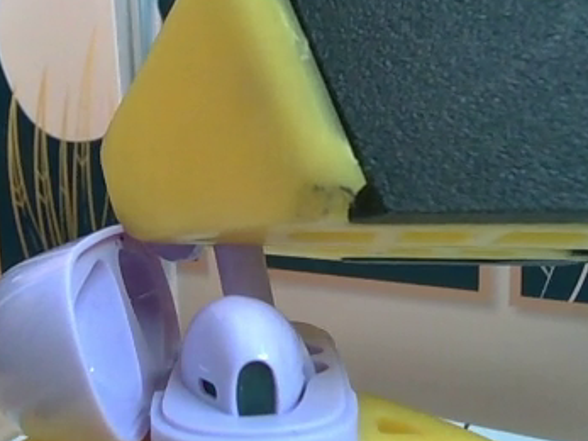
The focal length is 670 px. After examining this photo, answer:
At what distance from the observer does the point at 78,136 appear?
75.8 centimetres

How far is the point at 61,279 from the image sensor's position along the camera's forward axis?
0.067m

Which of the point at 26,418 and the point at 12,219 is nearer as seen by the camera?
the point at 26,418

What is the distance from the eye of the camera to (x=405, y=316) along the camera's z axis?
763 mm

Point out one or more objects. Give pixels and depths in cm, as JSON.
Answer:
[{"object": "lid", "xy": [70, 346], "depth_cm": 6.6}]

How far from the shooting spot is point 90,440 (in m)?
0.069

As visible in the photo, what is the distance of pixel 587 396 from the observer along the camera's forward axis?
70.0 centimetres

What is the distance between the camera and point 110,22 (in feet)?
2.599

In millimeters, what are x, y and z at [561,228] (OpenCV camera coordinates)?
(24, 1, 62)

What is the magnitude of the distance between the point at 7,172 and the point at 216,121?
2.171 ft

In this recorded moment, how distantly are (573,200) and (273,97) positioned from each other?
1.13 inches

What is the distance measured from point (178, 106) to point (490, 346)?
70.6cm

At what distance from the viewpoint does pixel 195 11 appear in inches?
2.83

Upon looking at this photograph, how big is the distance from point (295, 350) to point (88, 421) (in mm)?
22

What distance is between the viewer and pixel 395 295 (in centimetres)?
76.5

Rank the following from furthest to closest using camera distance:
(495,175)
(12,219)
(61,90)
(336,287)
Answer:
(336,287), (61,90), (12,219), (495,175)

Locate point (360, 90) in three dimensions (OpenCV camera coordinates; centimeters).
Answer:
(0.6, -1.2, 6.2)

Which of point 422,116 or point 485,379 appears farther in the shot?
point 485,379
